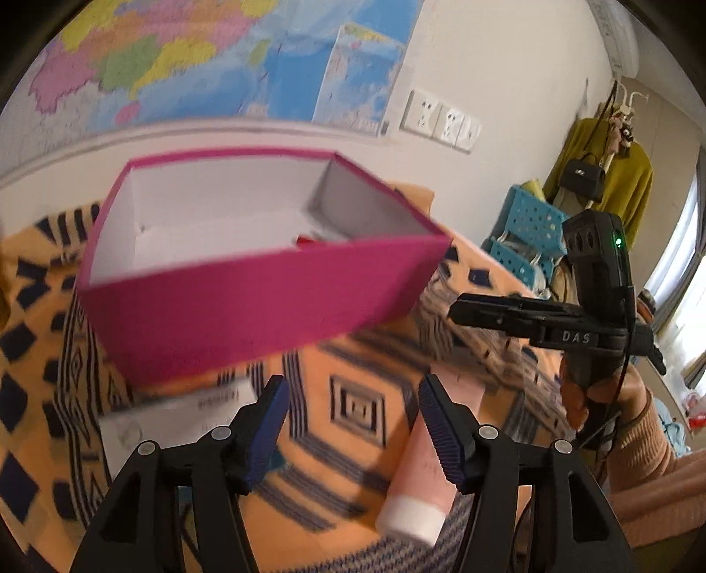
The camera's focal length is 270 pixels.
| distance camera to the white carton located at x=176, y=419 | 5.2 inches |
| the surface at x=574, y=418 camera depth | 6.5 inches |
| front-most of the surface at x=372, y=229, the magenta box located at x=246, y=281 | the magenta box located at x=246, y=281 |
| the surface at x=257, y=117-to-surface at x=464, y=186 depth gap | 13.3 inches |
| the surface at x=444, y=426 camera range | 3.3 inches |
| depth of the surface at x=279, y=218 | 14.7 inches |
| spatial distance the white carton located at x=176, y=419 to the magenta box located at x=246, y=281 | 3.9 inches |
